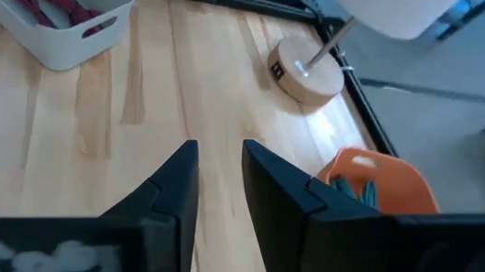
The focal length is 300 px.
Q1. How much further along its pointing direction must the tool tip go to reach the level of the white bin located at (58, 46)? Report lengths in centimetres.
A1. 24.8

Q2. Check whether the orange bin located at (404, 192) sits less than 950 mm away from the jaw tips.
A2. yes

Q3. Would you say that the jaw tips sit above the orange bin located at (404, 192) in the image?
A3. yes

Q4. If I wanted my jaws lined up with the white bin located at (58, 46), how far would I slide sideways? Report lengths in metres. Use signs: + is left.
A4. +0.173

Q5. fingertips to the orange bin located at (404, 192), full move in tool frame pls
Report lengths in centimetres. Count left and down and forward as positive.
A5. (-27.4, +20.1, +24.5)

